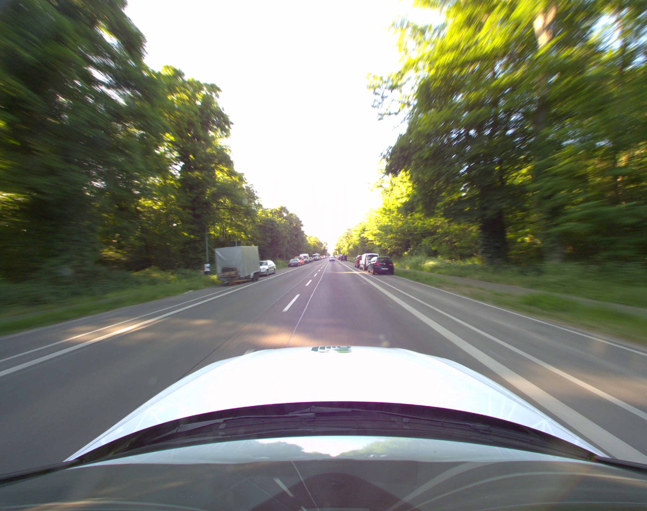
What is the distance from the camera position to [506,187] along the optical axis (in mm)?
13862

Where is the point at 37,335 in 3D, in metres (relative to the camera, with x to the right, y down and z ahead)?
(-6.84, 1.90, 5.70)

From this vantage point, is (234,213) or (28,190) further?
(234,213)

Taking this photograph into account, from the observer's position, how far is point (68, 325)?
662cm

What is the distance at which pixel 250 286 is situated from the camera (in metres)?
13.4

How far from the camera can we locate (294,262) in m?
42.5

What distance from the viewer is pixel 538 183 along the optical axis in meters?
10.2

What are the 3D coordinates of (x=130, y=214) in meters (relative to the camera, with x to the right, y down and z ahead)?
(-20.41, -4.00, 25.07)

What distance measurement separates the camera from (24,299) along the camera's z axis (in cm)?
989

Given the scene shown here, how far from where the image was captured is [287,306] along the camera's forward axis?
7.39 meters

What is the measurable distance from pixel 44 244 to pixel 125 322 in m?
10.2

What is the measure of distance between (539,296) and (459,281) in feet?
16.8

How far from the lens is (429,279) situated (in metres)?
14.7

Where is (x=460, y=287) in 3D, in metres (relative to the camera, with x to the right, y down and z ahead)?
(6.10, 1.54, 11.16)

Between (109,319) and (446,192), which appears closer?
(109,319)

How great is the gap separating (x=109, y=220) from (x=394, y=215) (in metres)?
33.6

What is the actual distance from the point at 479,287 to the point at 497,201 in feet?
16.5

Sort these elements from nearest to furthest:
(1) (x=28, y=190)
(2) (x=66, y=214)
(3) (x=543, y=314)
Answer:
(3) (x=543, y=314), (1) (x=28, y=190), (2) (x=66, y=214)

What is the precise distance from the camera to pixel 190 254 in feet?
77.3

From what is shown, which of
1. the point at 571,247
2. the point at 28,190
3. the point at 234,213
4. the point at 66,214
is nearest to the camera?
the point at 28,190

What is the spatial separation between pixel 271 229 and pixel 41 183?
42.9 metres

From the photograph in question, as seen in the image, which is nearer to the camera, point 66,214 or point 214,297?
point 214,297

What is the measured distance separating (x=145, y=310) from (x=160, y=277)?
37.8 ft
